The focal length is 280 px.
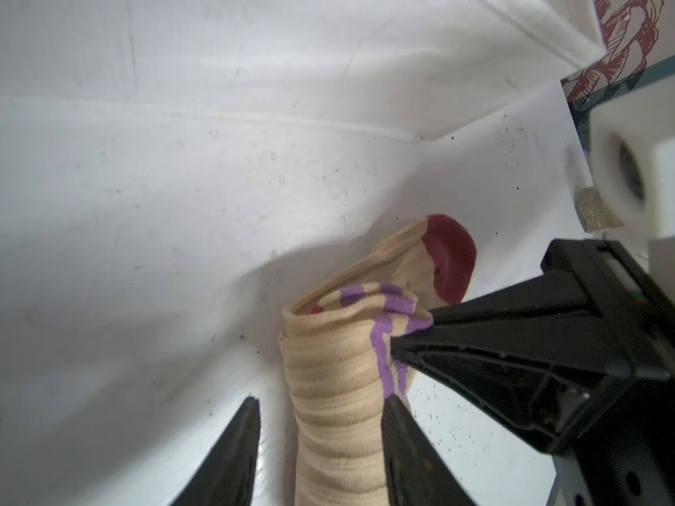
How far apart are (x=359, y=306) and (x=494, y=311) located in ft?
0.194

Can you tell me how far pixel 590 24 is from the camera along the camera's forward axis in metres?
0.132

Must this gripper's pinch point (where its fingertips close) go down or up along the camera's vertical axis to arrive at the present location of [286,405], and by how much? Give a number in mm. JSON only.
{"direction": "down", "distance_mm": 20}

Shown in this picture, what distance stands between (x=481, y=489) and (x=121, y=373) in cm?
24.8

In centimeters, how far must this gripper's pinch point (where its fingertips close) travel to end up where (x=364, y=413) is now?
2.8

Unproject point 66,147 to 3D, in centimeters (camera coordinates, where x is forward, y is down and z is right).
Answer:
(9.6, -3.5, -9.8)

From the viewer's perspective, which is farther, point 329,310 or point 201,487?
point 329,310

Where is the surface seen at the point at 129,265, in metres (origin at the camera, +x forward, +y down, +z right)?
(0.104, 0.004, -0.080)

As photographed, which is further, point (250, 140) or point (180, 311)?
point (250, 140)

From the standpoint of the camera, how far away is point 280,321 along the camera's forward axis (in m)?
0.137

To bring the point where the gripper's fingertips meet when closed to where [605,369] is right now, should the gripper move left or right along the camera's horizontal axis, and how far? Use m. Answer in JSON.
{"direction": "right", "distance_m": 0.094}

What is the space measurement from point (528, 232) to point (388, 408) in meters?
0.297

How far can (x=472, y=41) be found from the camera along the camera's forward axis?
107 millimetres

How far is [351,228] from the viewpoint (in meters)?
0.166

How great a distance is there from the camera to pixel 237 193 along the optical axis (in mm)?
129

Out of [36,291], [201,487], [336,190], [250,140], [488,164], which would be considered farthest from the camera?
[488,164]

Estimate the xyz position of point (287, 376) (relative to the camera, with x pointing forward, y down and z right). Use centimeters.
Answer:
(12.1, 4.9, -2.2)

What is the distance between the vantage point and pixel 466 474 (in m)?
0.210

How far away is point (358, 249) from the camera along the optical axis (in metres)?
0.168

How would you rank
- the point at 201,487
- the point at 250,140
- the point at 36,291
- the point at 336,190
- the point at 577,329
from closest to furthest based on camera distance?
the point at 201,487 → the point at 36,291 → the point at 577,329 → the point at 250,140 → the point at 336,190

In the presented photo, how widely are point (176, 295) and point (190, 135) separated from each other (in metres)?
0.064

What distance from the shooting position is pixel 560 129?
0.418 metres

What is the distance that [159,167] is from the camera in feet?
0.366

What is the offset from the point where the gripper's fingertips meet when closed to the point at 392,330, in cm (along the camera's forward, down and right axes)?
(3.5, -1.7, 3.1)

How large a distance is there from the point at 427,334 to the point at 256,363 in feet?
0.260

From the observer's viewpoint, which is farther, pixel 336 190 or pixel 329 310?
pixel 336 190

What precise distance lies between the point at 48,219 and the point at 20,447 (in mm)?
68
